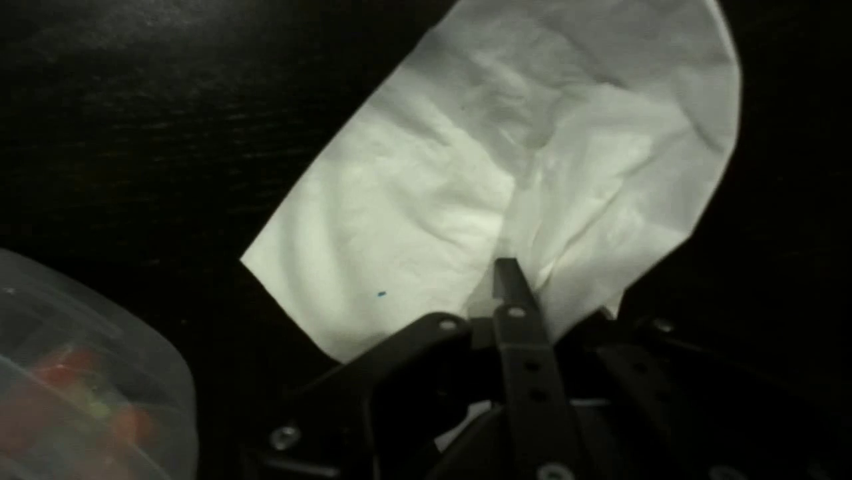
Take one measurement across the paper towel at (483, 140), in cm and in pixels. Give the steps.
True span ≈ 9.5 cm
Edge pixels: (403, 61), (630, 285)
Span in the image = √((630 − 403)² + (285 − 61)²) = 319 px
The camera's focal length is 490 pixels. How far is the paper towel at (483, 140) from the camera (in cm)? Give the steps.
Depth = focal length × true span / span in the image = 490 × 9.5 / 319 = 14.6 cm
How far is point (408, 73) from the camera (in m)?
0.153
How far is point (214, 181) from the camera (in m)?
0.162
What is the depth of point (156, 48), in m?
0.150
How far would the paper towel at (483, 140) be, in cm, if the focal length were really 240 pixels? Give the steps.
Depth = focal length × true span / span in the image = 240 × 9.5 / 319 = 7.1 cm
